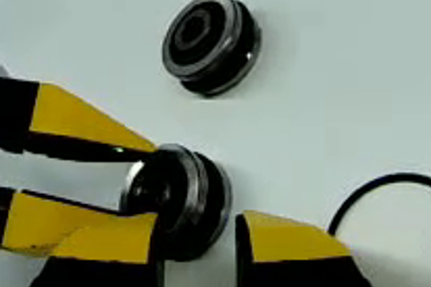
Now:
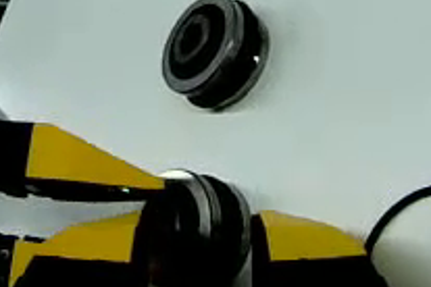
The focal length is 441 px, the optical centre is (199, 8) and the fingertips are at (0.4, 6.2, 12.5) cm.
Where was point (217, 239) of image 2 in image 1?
[201, 209]
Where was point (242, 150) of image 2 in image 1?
[231, 132]
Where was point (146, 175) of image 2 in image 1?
[141, 139]
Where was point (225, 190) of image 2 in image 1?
[213, 167]
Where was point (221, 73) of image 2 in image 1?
[218, 64]
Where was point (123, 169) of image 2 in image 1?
[120, 131]
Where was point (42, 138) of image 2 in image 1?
[47, 97]
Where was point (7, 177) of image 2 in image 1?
[9, 132]
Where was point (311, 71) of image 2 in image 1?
[297, 69]
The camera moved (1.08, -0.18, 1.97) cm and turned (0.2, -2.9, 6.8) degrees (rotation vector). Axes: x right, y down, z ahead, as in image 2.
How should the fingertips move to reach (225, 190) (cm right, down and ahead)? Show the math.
Match in image 1: (213, 167)
Lens distortion: large, but it mostly cancels out here
With the camera's turn undone = (213, 167) rotated by (-0.2, 2.9, -6.8) degrees = (254, 165)
Parallax in x = 254 − 225 = 29 px
Pixels from centre = 254 − 199 = 55 px
Depth = (focal length × move right − pixels from centre × move ahead) / parallax = (441 × 1.08 − 55 × 1.97) / 29 = (476.28 − 108.35) / 29 = 367.93 / 29 = 12.7 cm
Right of the camera ≈ 0.8 cm
Down from the camera ≈ 5.6 cm
Offset = (right, down, depth) − fingertips = (0.8, 5.6, 12.7) − (0.4, 6.2, 12.5) = (0.4, -0.6, 0.2) cm
Between the fingers? yes
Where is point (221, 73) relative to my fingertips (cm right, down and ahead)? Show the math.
Match in image 1: (218, 64)
Lens distortion: small
With the camera's turn undone = (218, 64) rotated by (-0.2, 2.9, -6.8) degrees = (247, 62)
Parallax in x = 247 − 221 = 26 px
Pixels from centre = 247 − 199 = 48 px
Depth = (focal length × move right − pixels from centre × move ahead) / parallax = (441 × 1.08 − 48 × 1.97) / 26 = (476.28 − 94.56) / 26 = 381.72 / 26 = 14.7 cm
Right of the camera = (x − centre x) × depth / focal length = (221 − 199) × 14.7 / 441 = 0.7 cm
Down from the camera = (y − centre y) × depth / focal length = (73 − 8) × 14.7 / 441 = 2.2 cm
Offset = (right, down, depth) − fingertips = (0.7, 2.2, 14.7) − (0.4, 6.2, 12.5) = (0.3, -4.0, 2.2) cm
Between the fingers? no
